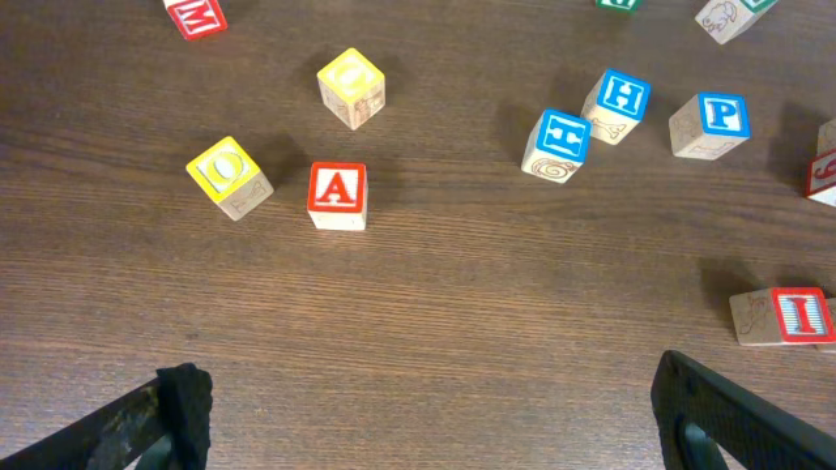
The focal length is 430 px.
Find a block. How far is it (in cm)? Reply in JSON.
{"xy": [225, 171], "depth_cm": 23.5}
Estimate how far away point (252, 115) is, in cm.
28.1
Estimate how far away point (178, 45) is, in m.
0.29
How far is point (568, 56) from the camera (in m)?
0.31
